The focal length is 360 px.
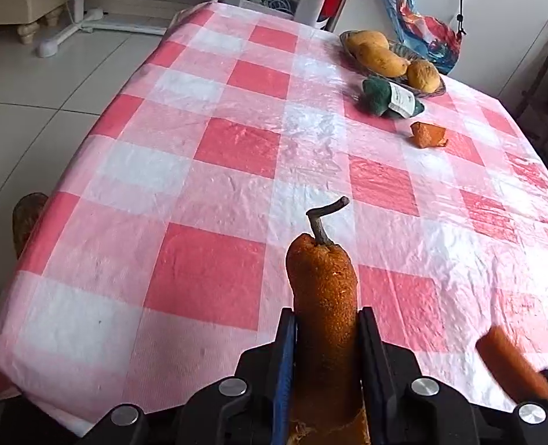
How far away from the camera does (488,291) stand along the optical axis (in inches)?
8.52

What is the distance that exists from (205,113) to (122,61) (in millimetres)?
1054

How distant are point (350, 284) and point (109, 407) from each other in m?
0.111

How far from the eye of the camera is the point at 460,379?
16.7cm

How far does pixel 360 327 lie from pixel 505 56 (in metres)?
1.521

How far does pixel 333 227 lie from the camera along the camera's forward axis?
22.0cm

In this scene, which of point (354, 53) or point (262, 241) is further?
point (354, 53)

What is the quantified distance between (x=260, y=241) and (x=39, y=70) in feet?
3.985

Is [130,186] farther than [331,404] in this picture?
Yes

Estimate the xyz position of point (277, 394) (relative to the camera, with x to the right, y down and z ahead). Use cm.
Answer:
(0.0, 3.9, 7.5)

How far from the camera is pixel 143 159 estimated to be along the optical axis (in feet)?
0.707

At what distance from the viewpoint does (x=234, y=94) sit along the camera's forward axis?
0.950ft

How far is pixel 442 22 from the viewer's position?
104.5cm

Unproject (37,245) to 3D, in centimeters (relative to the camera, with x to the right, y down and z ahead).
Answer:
(-12.4, 1.1, 15.6)

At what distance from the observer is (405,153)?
300mm

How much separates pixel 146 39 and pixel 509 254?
4.587 ft

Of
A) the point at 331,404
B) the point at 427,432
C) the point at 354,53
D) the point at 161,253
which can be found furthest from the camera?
the point at 354,53

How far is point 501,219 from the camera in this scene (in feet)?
0.914

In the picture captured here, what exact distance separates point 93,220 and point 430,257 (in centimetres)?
21.1

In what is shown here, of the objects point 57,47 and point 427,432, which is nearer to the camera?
point 427,432

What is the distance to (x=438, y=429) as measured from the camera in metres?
0.056

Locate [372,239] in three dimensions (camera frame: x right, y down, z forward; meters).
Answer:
(0.063, 0.011, 0.223)

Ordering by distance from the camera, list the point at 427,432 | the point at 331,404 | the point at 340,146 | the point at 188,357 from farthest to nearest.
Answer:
1. the point at 340,146
2. the point at 188,357
3. the point at 331,404
4. the point at 427,432
